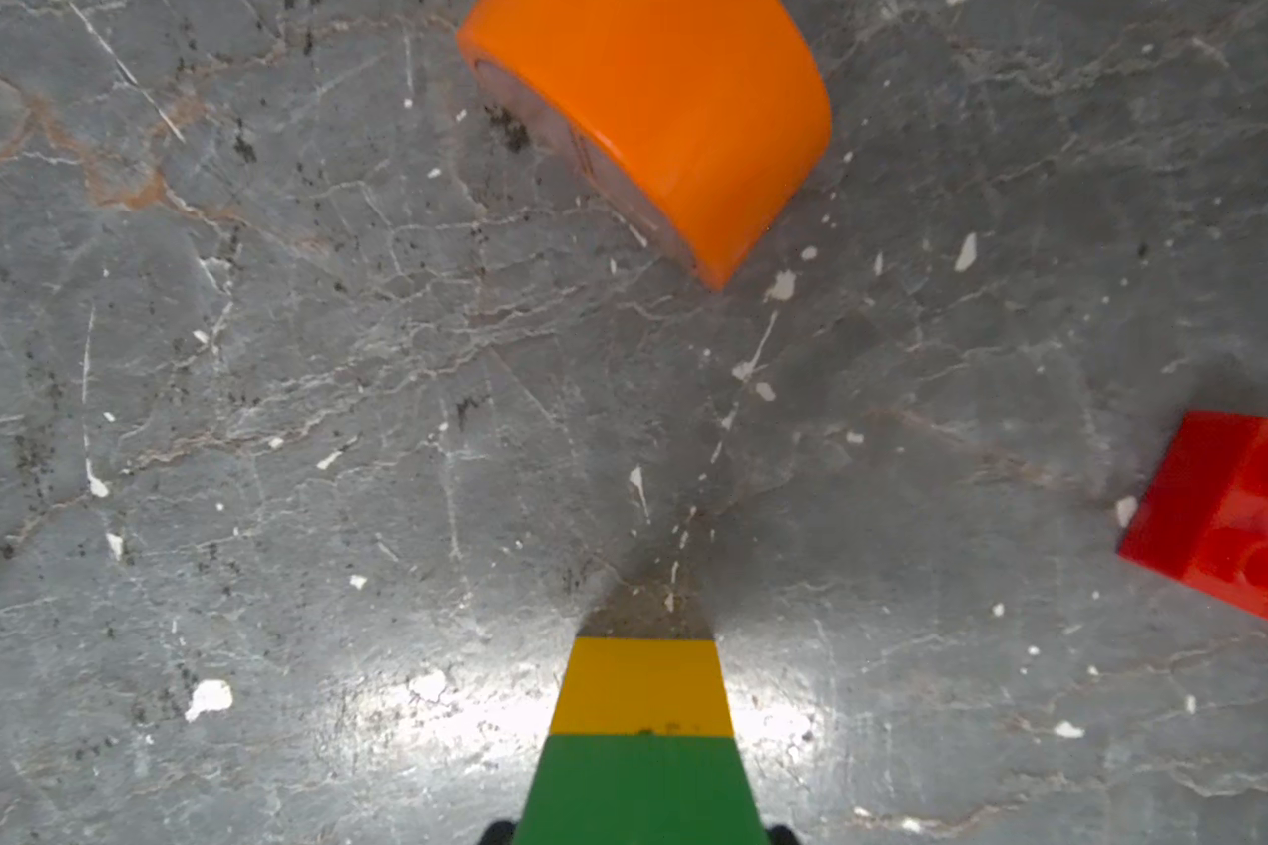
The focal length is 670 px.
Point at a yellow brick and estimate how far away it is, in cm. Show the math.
Pixel: (636, 686)
Opposite edges: (562, 686), (724, 689)
Size in the image = √((724 - 562)² + (689 - 686)²) = 162 px
Real size ≈ 3.1 cm
Distance from the camera = focal length × real size / size in the image = 670 × 3.1 / 162 = 12.8 cm
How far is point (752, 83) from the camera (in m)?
0.103
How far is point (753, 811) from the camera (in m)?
0.090
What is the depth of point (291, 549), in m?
0.150
